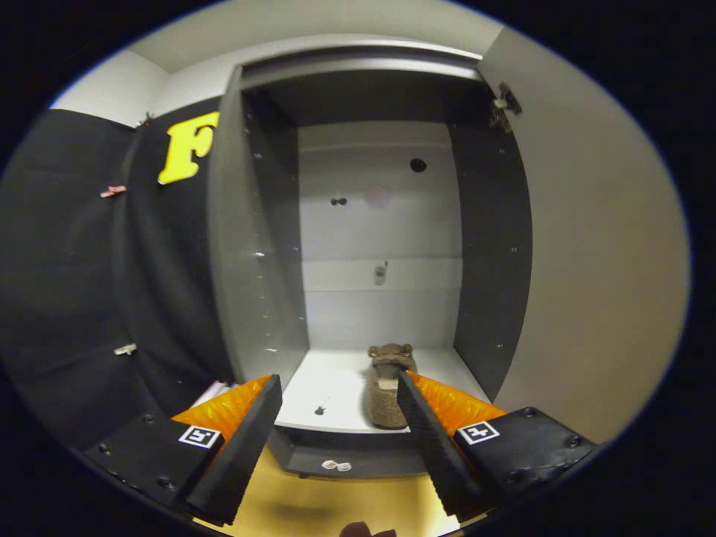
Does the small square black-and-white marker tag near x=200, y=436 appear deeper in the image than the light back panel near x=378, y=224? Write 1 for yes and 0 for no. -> 0
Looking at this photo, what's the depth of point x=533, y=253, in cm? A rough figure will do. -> About 24 cm from the camera.
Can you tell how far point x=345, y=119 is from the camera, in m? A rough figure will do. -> It's about 0.48 m away.
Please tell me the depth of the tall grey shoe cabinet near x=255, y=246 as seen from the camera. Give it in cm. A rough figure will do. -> That's 32 cm.
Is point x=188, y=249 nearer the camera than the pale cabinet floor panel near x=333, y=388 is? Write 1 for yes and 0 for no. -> 0
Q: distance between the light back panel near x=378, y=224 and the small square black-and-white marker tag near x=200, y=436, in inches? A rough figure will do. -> Roughly 20 in.
